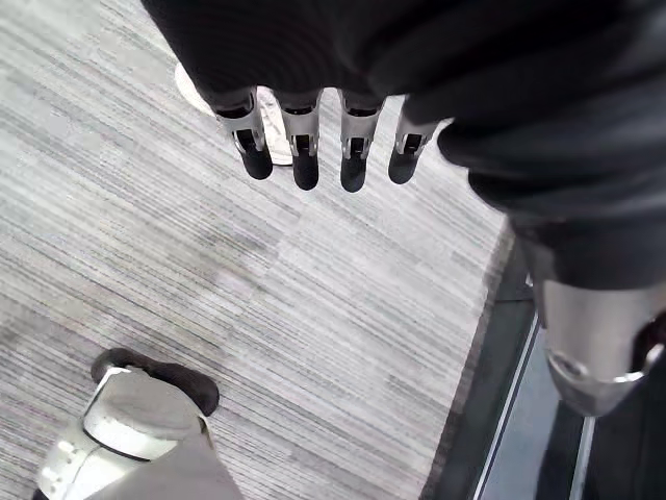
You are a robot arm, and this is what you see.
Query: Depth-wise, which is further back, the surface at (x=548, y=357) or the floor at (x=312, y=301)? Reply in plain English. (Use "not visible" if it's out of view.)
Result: Comparing the floor at (x=312, y=301) and the surface at (x=548, y=357), the more distant object is the floor at (x=312, y=301).
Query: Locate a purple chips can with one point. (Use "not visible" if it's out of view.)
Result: not visible
